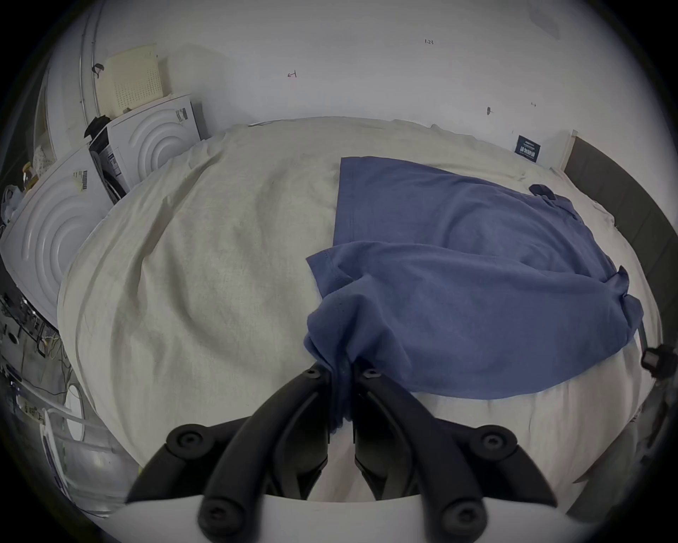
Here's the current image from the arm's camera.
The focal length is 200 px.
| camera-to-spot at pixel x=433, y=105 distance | 661 mm |
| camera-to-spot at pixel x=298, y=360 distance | 129 mm |
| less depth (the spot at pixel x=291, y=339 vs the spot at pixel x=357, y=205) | The spot at pixel x=291, y=339 |
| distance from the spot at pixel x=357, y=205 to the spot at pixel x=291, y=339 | 168 mm |
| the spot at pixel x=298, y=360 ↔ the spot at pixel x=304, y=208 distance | 173 mm |
